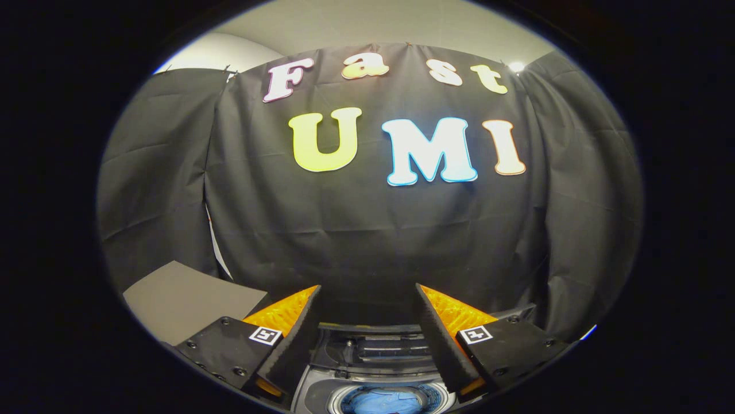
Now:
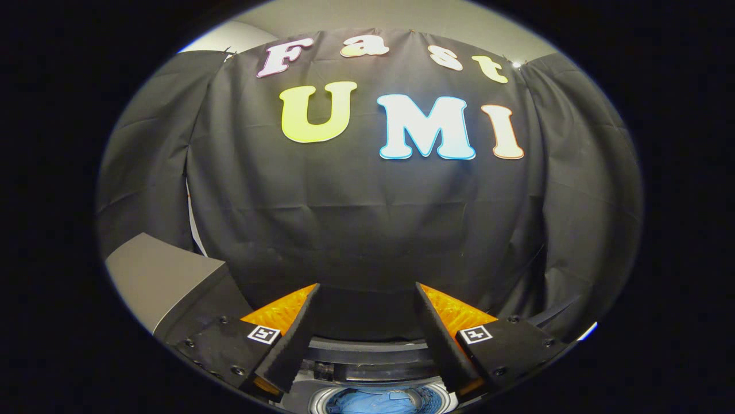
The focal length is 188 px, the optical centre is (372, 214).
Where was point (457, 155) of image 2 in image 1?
[460, 178]
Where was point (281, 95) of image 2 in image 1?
[290, 123]
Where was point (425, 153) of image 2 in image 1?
[429, 178]
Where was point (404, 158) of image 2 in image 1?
[410, 184]
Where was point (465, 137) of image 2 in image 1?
[467, 158]
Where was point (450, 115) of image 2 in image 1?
[452, 137]
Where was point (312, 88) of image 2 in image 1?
[319, 116]
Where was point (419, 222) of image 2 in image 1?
[427, 242]
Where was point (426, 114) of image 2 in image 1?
[429, 138]
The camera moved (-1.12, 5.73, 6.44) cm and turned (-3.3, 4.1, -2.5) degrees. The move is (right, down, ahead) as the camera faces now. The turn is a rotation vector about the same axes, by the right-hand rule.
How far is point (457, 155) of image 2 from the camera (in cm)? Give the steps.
Match in image 1: (460, 178)
Lens distortion: too large to triangulate
Depth by eye ≈ 59.8 cm
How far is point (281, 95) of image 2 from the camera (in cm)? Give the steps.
Match in image 1: (290, 123)
Lens distortion: too large to triangulate
Depth by eye ≈ 57.6 cm
